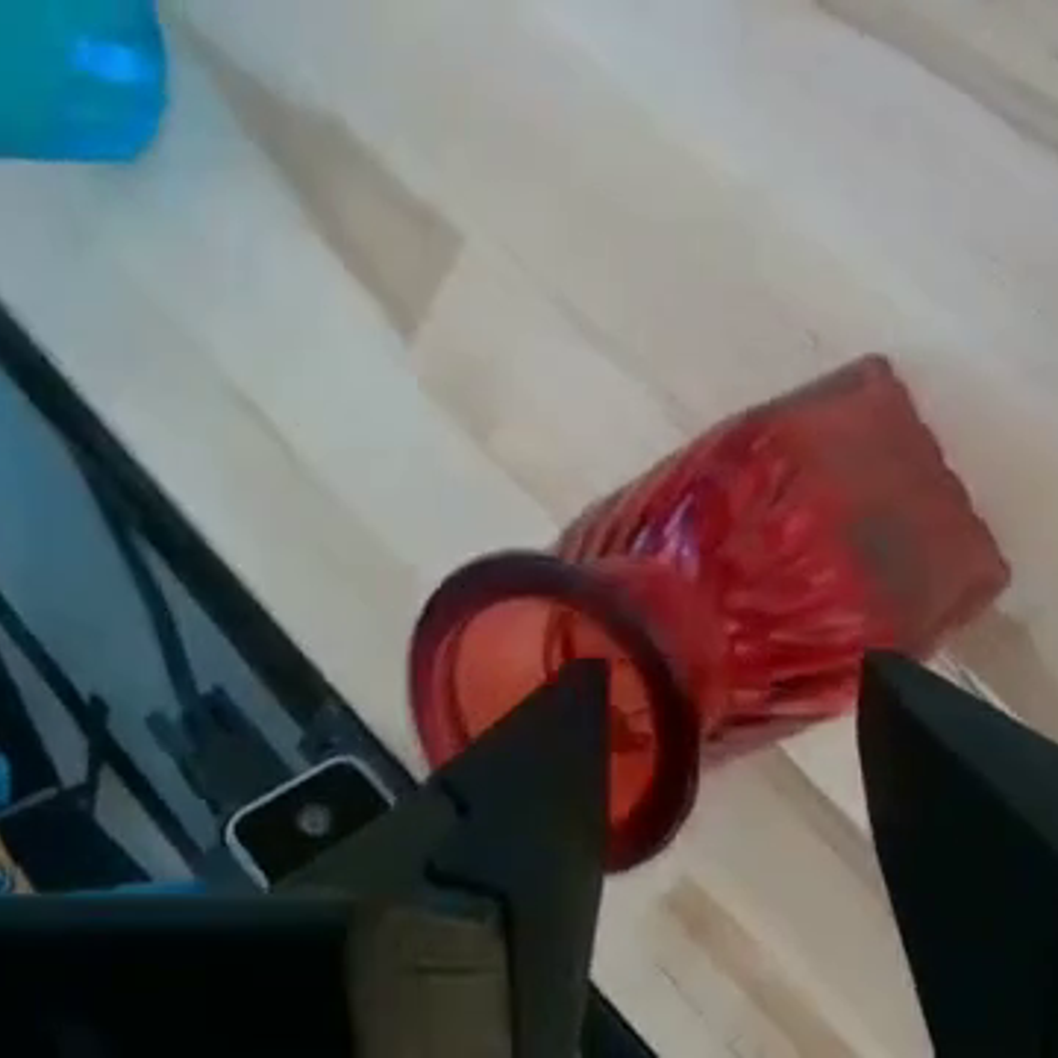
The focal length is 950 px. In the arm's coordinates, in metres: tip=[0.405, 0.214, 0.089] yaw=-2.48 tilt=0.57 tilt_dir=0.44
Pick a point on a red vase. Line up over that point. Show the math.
Red vase: at (792, 574)
Going straight down, the gripper lands at: (738, 692)
Gap right in the picture: about -0.003 m
Gap up in the picture: about 0.010 m
Picture right, in the arm's axes = (cos(yaw), sin(yaw)) = (cos(-2.48), sin(-2.48)) = (-0.789, -0.614)
Picture up, in the arm's axes = (-sin(yaw), cos(yaw)) = (0.614, -0.789)
Move = gap right * picture right + gap up * picture up = -0.003 * (-0.789, -0.614) + 0.010 * (0.614, -0.789) = (0.009, -0.006) m
Target = tip + move = (0.405, 0.214) + (0.009, -0.006) = (0.414, 0.208) m
Length of the move = sqrt(0.009^2 + (-0.006)^2) = 0.011 m
Already lined up (within 0.02 m)? 0.011 < 0.02, so yes
